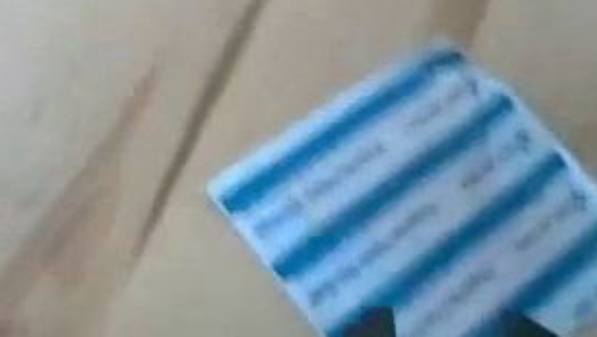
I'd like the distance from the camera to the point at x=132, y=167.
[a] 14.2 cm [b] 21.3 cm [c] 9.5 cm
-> a
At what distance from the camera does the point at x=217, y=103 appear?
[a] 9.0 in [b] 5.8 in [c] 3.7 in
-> b
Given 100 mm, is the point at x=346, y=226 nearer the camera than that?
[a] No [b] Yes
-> a
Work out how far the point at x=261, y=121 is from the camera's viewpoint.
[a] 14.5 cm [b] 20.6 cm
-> a
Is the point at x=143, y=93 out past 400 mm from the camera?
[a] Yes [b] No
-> b
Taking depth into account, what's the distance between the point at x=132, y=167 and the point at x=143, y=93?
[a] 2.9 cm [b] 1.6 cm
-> b
